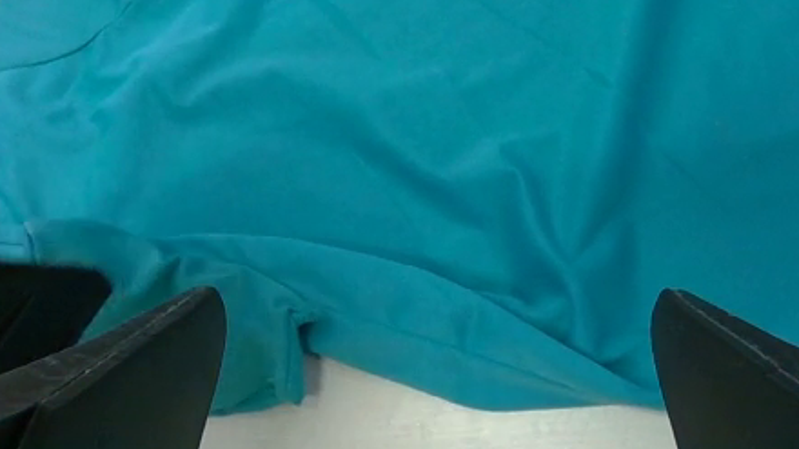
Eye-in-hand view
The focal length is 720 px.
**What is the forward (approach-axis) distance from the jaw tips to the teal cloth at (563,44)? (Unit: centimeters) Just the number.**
22

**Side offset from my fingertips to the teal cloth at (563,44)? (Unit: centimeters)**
7 right

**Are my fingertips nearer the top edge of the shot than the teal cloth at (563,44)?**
no

